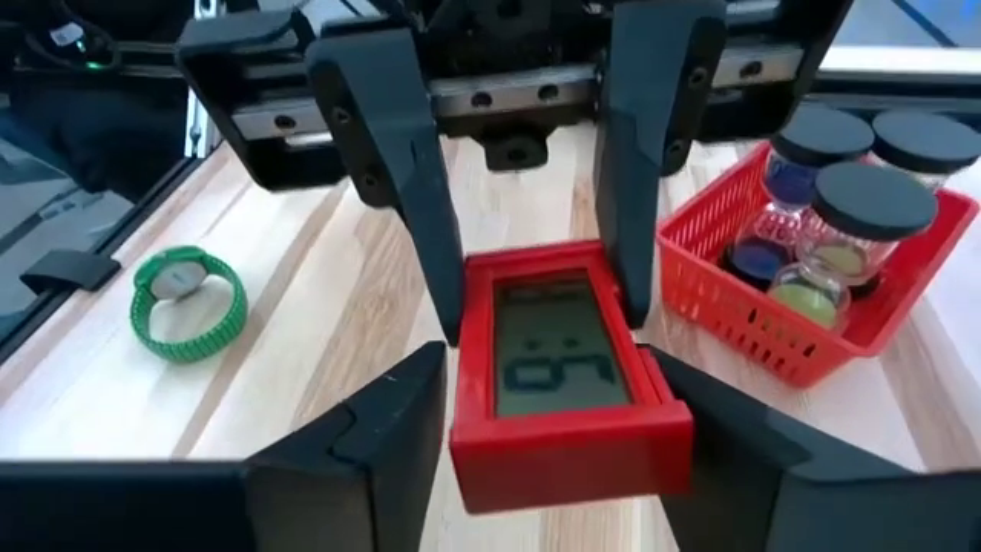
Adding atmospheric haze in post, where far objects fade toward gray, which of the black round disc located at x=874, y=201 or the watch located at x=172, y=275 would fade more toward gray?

The watch.

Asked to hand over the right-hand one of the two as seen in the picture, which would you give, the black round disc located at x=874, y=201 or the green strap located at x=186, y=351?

The black round disc.

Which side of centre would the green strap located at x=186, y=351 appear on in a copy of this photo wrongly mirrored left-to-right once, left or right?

Right.

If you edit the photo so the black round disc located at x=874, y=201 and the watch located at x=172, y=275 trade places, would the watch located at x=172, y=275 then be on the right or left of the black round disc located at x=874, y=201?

Right.

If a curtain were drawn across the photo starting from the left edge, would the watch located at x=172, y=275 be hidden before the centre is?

Yes.

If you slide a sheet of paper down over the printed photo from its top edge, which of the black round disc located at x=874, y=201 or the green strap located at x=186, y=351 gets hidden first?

The black round disc.

